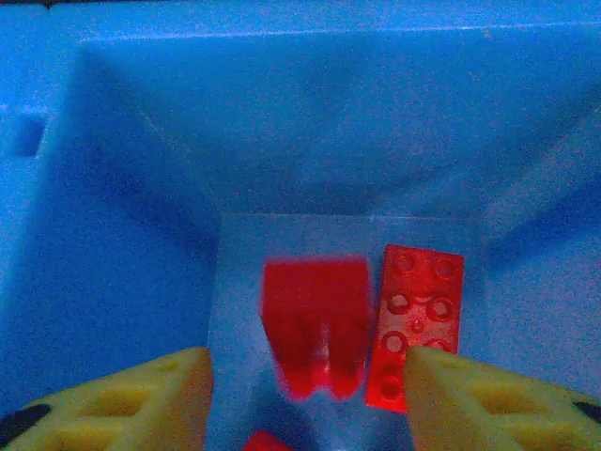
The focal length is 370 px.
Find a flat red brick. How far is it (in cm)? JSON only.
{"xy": [418, 319], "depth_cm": 14.4}
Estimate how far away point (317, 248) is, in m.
0.175
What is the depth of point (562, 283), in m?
0.112
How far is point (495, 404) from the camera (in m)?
0.072
